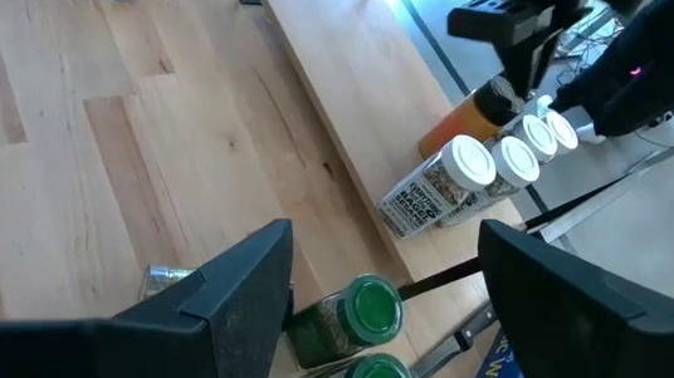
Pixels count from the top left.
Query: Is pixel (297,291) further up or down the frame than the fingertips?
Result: In the frame, pixel (297,291) appears further down.
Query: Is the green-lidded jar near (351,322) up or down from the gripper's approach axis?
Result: The gripper should go down.
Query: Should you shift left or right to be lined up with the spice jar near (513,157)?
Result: Right, judging by the image.
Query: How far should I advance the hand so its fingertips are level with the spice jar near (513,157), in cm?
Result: Something like 23.2 centimetres.
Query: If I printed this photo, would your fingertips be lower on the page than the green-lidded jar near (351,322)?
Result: No.
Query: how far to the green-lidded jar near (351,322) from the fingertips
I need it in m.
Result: Close to 0.162 metres.
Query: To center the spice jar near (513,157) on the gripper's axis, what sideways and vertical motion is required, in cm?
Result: Move 12.9 centimetres right and 5.9 centimetres down.
